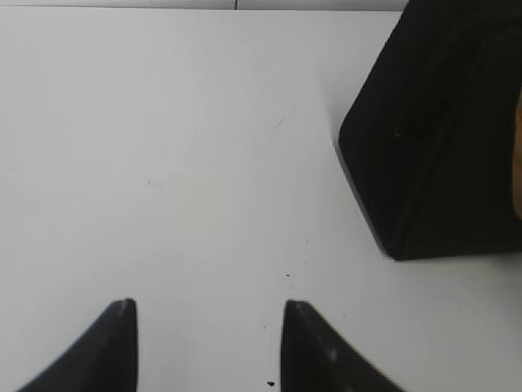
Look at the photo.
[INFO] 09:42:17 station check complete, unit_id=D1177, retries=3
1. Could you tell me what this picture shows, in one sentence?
A mostly bare, pale surface with a few small dark specks is seen from above, with a dark angular object at the upper right and two blurry dark gripper fingers at the bottom edge.
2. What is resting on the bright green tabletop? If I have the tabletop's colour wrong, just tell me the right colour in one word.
White
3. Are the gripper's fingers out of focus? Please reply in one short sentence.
Yes, the gripper's fingers look blurry.
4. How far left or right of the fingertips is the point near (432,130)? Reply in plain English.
15.3 cm to the right.
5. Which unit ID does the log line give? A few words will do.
Unit ID D1177
